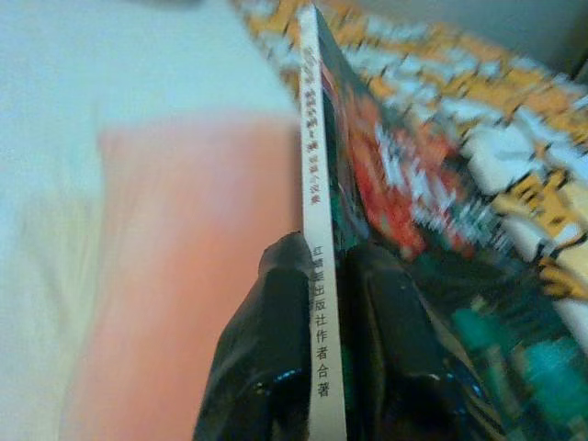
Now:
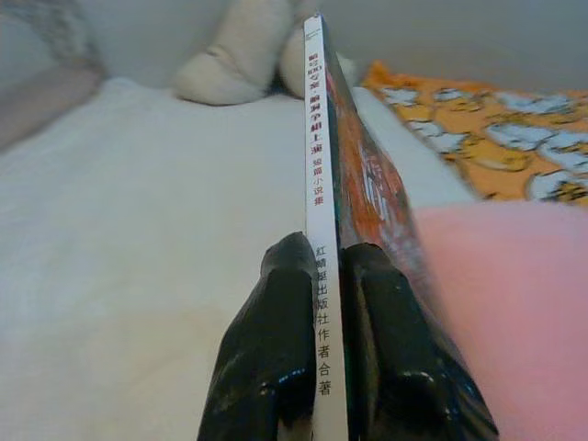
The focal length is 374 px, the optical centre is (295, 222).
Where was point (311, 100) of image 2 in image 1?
moved
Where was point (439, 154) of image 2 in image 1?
[279, 70]
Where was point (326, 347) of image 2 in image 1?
moved
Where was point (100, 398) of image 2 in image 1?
out of view
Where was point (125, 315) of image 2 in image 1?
out of view
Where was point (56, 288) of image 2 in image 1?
out of view
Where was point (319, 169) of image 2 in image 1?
moved
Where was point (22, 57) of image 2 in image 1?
out of view
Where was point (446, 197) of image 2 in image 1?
[270, 116]
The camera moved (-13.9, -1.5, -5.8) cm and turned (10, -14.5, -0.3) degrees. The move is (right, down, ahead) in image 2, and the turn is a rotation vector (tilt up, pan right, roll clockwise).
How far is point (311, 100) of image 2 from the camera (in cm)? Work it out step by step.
In image 1: it moved, so can't triangulate
Estimated depth ≈ 12.2 cm
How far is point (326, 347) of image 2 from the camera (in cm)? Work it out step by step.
In image 1: it moved, so can't triangulate
Estimated depth ≈ 7.3 cm
